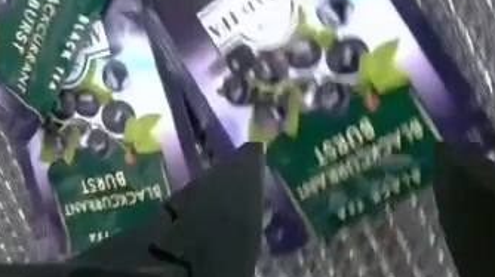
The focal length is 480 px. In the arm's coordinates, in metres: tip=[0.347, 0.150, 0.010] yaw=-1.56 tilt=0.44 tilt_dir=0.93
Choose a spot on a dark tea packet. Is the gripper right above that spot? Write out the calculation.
Dark tea packet: pixel (325, 113)
Spot straight below the gripper: (375, 142)
Gap right in the image ≈ -0.014 m
Gap up in the image ≈ 0.007 m
Image right, in the arm's axes = (cos(yaw), sin(yaw)) = (cos(-1.56), sin(-1.56)) = (0.011, -1.000)
Image up, in the arm's axes = (-sin(yaw), cos(yaw)) = (1.000, 0.011)
Move = gap right * image right + gap up * image up = -0.014 * (0.011, -1.000) + 0.007 * (1.000, 0.011) = (0.007, 0.014) m
Target = tip + move = (0.347, 0.150) + (0.007, 0.014) = (0.354, 0.164) m
Length of the move = sqrt(0.007^2 + 0.014^2) = 0.016 m
Lined up (within 0.02 m)? 0.016 < 0.02, so yes
